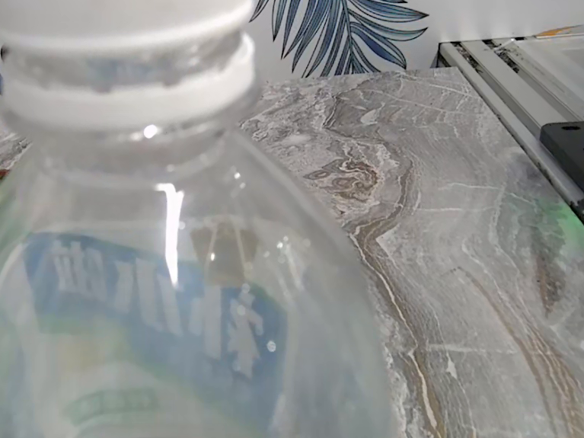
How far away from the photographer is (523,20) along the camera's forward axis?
23.54 inches

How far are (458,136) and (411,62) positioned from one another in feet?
0.657

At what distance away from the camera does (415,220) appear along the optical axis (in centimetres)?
35.7

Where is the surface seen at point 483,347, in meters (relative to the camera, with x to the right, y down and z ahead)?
(0.084, 0.054, 0.278)

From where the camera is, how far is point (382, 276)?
315 millimetres

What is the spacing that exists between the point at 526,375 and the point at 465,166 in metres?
0.174

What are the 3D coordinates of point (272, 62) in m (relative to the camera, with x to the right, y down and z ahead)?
(-0.027, -0.177, 0.609)

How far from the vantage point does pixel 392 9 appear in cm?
58.2

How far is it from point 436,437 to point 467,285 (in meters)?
0.094

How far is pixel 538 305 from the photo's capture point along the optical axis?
301 mm

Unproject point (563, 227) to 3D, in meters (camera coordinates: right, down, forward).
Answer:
(0.152, 0.001, 0.352)

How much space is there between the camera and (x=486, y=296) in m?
0.305

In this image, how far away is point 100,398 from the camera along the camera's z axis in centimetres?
6.5

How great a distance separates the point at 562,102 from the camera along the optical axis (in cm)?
47.4

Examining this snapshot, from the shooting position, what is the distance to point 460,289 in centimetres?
30.8
